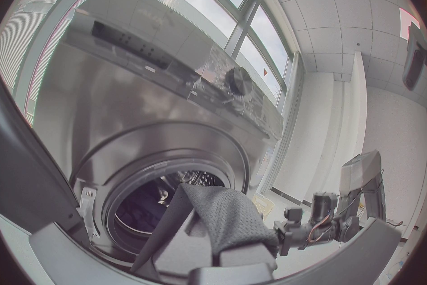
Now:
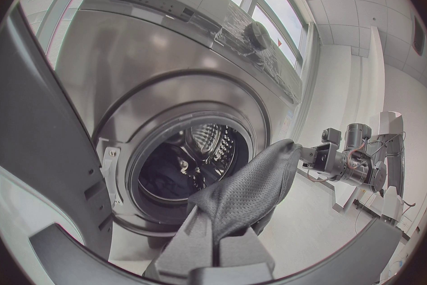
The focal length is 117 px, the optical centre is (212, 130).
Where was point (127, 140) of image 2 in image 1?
[104, 183]
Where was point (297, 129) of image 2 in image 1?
[279, 159]
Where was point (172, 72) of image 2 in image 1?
[149, 123]
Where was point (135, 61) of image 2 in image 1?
[112, 110]
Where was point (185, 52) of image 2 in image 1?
[163, 103]
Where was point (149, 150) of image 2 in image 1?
[125, 193]
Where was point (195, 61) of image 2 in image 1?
[172, 111]
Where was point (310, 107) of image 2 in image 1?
[292, 134]
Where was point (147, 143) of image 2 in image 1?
[123, 186]
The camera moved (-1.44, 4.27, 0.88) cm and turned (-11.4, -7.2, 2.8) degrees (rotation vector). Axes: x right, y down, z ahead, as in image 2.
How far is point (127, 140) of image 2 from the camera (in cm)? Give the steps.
In image 1: (104, 183)
Lens distortion: too large to triangulate
Depth by eye ~ 15.3 cm
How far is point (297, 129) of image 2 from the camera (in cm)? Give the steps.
In image 1: (279, 159)
Lens distortion: too large to triangulate
Depth by eye ~ 180.3 cm
